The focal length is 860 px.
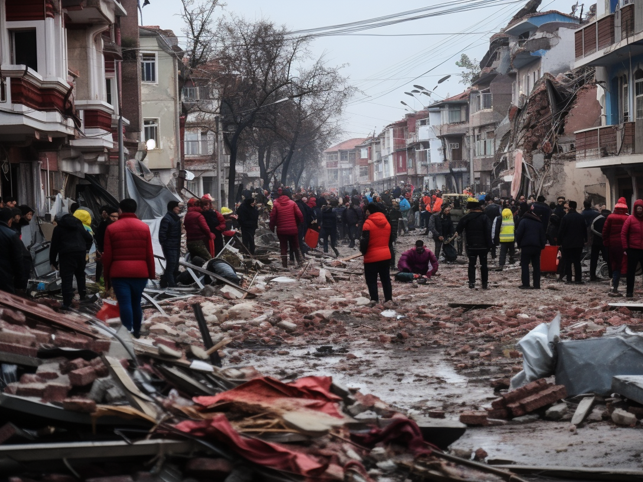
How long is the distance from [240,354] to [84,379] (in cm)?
480

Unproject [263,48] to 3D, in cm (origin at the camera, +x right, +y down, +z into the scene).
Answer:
(-329, -1093, 4887)

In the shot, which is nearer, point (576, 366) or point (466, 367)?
point (576, 366)

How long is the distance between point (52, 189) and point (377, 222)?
502 inches

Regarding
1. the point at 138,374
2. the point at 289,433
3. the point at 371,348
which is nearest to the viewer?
the point at 289,433

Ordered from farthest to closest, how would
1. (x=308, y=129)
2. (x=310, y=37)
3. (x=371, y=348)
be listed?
(x=308, y=129) > (x=310, y=37) > (x=371, y=348)

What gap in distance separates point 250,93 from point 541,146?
19797 millimetres

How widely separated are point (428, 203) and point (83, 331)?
3145cm

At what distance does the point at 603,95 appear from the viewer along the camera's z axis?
31228 millimetres

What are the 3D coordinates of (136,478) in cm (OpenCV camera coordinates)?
(-113, 146, 531)

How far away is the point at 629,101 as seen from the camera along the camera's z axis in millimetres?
28338

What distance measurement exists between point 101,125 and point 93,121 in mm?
244

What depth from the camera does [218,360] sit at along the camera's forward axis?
27.1 feet

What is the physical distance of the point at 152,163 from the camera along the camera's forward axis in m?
46.3

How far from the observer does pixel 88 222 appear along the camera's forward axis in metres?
17.0

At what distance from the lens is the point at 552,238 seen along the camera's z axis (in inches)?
805

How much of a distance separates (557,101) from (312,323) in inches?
1038

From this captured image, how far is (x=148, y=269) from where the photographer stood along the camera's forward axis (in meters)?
10.8

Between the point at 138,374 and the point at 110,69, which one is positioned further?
the point at 110,69

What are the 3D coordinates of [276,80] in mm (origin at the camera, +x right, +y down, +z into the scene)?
(-2617, -9332, 49979)

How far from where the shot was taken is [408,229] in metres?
41.5

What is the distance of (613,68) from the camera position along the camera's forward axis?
29885 mm

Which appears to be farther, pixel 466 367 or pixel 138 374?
pixel 466 367
